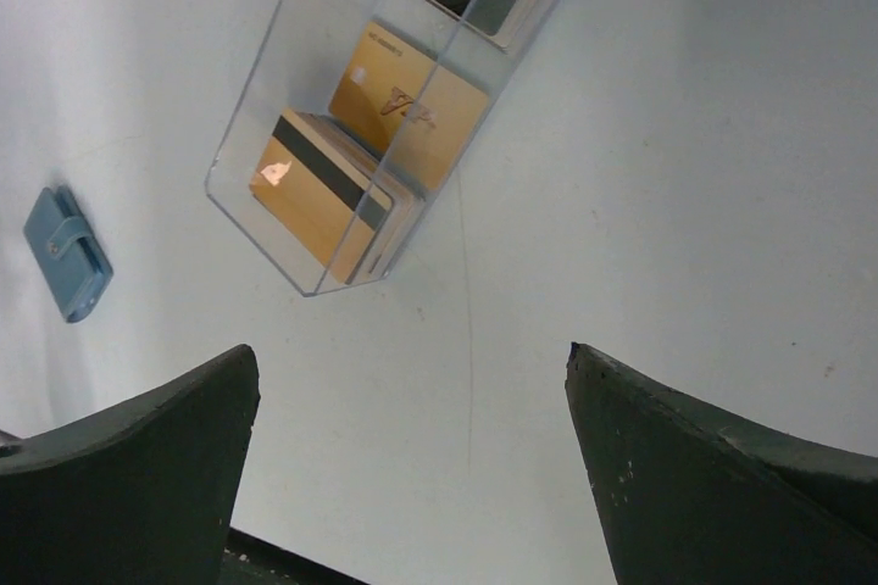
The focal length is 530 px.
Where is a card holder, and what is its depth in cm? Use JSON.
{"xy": [76, 268], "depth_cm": 45.2}
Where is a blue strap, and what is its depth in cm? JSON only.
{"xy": [72, 230], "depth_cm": 45.1}
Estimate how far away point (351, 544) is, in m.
0.346
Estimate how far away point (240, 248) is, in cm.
36.3
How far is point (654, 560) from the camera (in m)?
0.096
